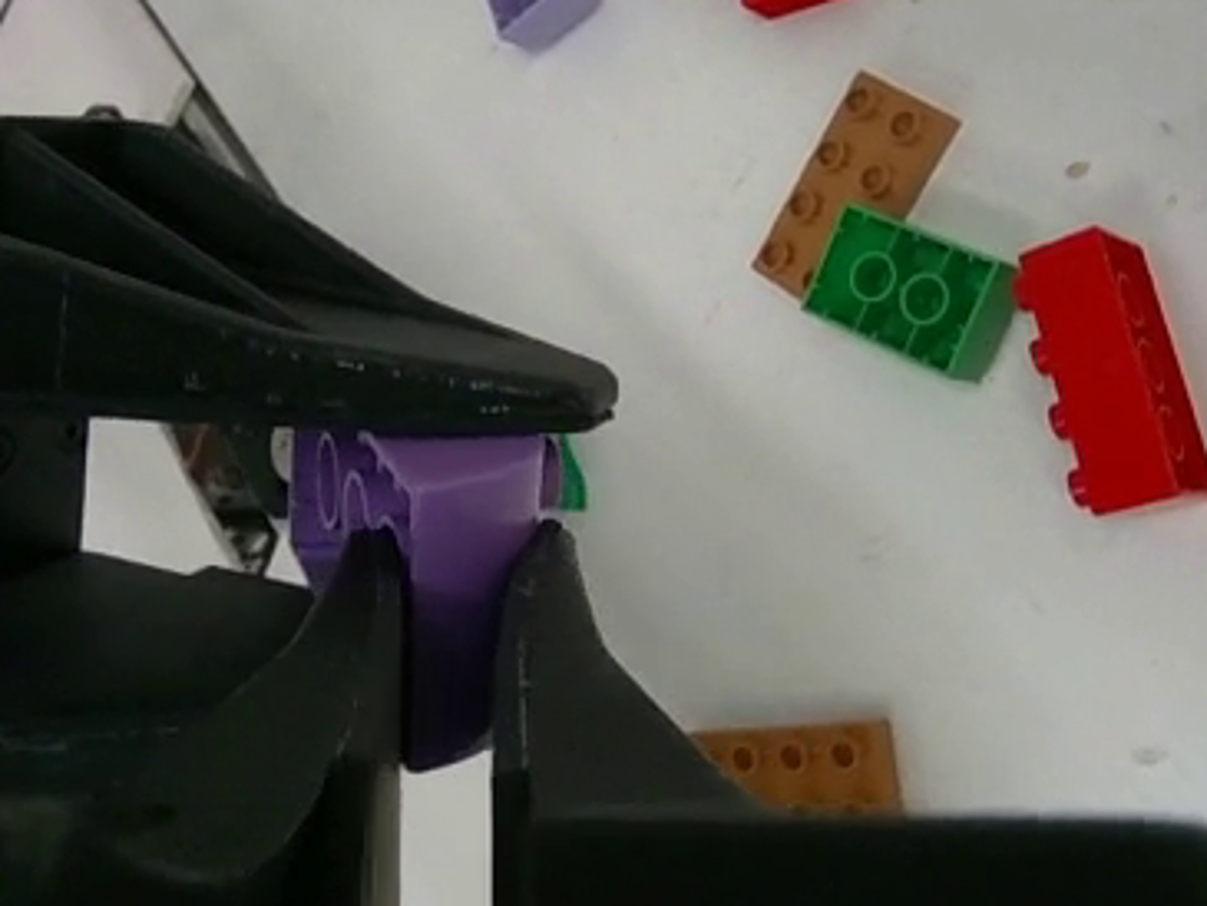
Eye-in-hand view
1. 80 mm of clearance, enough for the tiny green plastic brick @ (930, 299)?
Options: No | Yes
Yes
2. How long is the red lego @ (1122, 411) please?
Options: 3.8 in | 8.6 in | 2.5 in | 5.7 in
2.5 in
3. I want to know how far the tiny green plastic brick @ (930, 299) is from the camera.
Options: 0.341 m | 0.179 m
0.341 m
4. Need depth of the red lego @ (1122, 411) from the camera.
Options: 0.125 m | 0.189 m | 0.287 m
0.287 m
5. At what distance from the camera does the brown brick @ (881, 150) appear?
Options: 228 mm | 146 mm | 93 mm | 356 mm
356 mm
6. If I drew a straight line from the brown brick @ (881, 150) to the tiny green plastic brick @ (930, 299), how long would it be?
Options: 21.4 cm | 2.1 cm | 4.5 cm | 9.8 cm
4.5 cm
